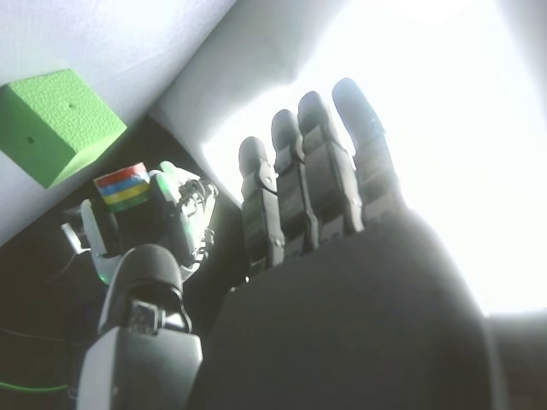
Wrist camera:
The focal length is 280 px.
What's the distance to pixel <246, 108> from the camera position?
approx. 48 cm
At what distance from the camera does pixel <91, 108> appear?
approx. 25 cm
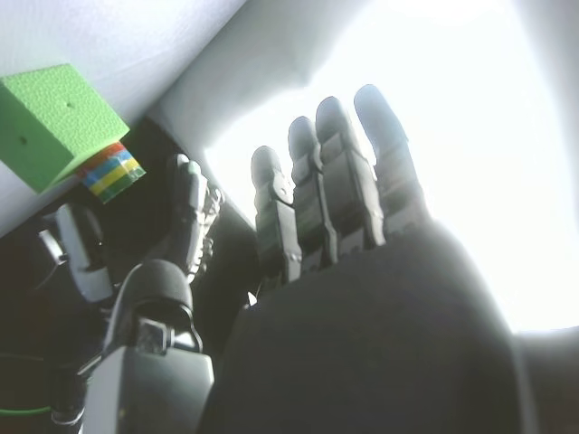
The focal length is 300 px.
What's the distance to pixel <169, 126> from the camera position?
approx. 54 cm
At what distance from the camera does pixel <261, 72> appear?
approx. 44 cm
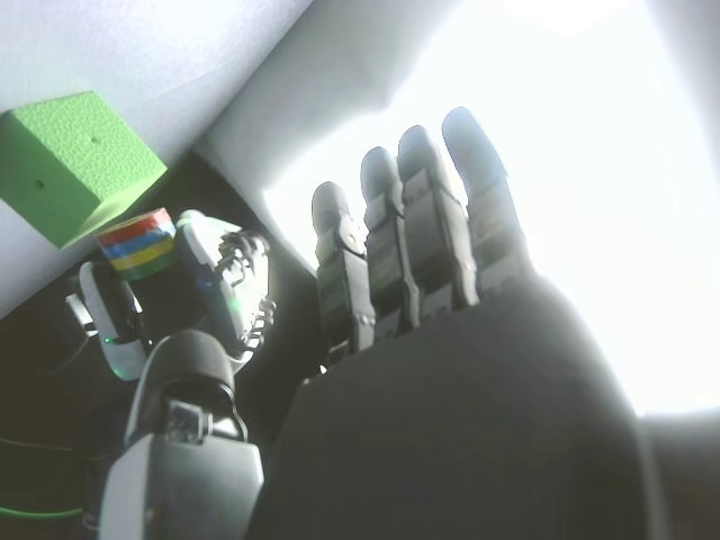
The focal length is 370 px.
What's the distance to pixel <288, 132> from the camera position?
approx. 49 cm
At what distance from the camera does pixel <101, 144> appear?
approx. 24 cm
